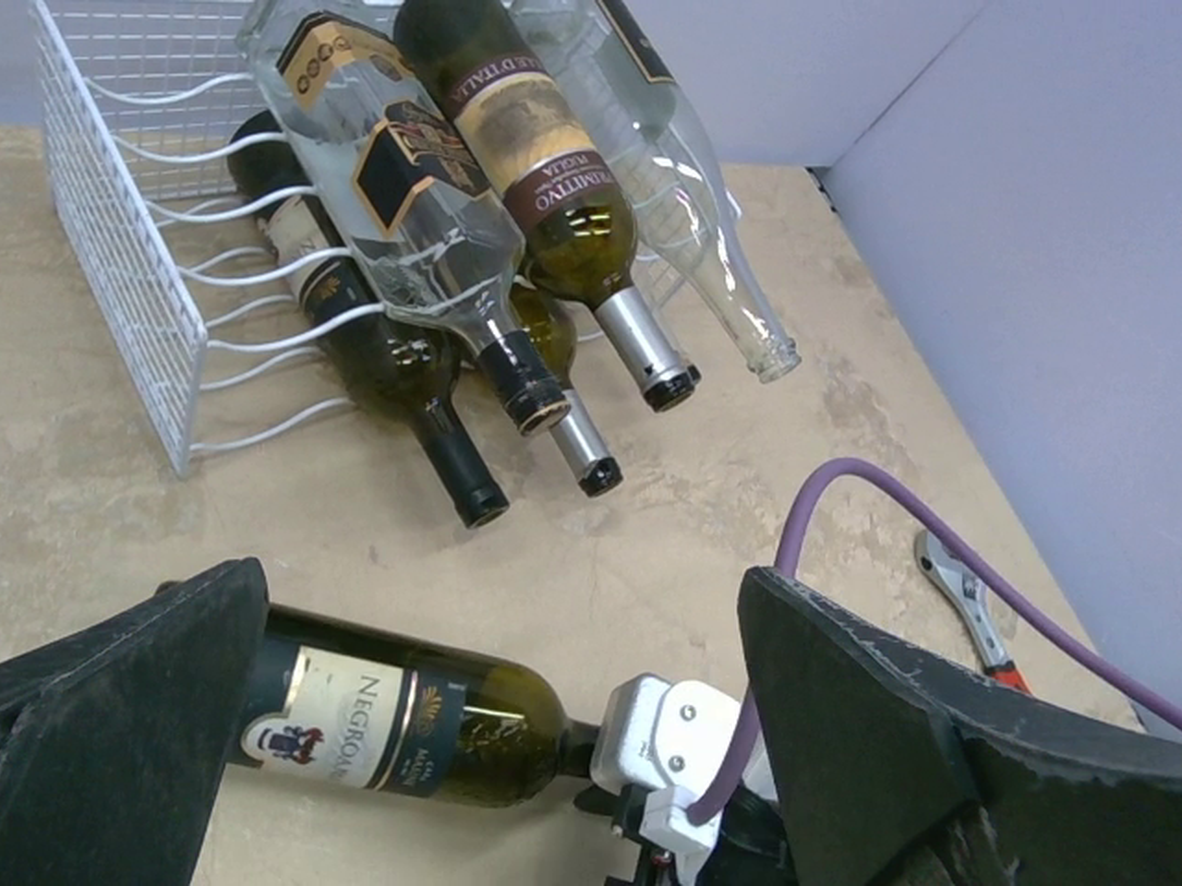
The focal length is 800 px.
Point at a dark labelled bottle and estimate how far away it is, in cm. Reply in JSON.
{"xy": [381, 711], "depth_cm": 33.6}
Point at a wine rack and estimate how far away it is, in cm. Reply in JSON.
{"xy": [152, 96], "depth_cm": 44.6}
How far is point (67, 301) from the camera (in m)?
0.463
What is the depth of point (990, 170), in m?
0.800
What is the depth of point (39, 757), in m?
0.079
